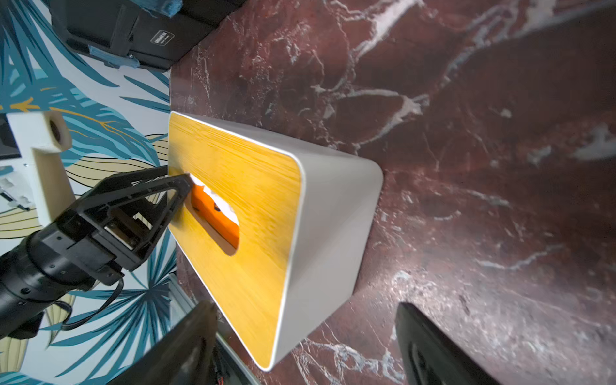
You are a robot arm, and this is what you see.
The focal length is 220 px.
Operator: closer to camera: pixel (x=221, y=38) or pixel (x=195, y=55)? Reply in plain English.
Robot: Measured from the camera, the closer of pixel (x=221, y=38) and pixel (x=195, y=55) is pixel (x=221, y=38).
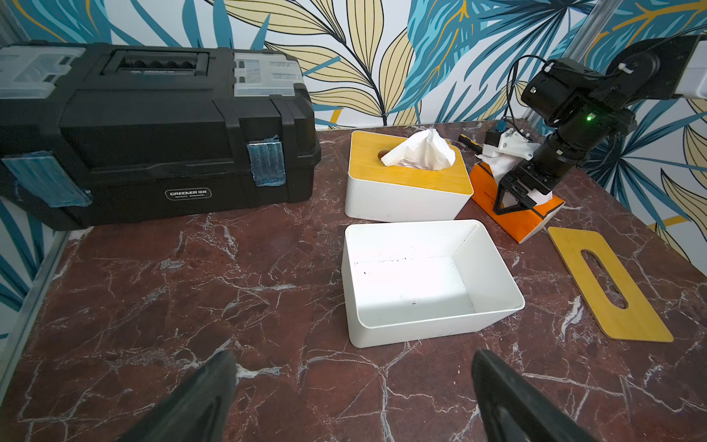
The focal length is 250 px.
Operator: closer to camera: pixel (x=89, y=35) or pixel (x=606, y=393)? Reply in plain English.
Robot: Measured from the camera, the closer of pixel (x=89, y=35) and pixel (x=606, y=393) is pixel (x=606, y=393).
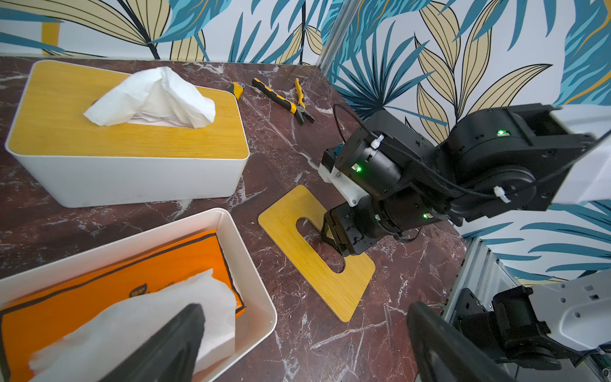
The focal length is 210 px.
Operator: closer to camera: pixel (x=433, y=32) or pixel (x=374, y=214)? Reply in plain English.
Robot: Measured from the camera, the closer of pixel (x=433, y=32) and pixel (x=374, y=214) is pixel (x=374, y=214).
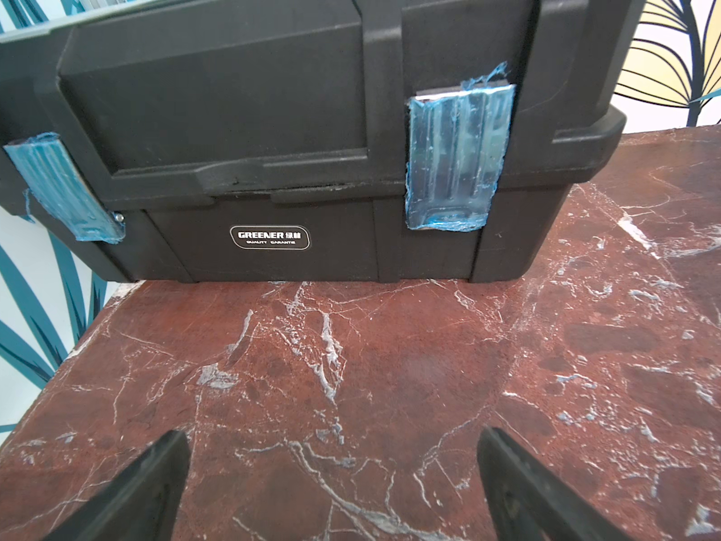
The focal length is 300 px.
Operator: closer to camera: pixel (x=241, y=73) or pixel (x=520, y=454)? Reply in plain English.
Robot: Measured from the camera, the closer of pixel (x=241, y=73) and pixel (x=520, y=454) is pixel (x=520, y=454).
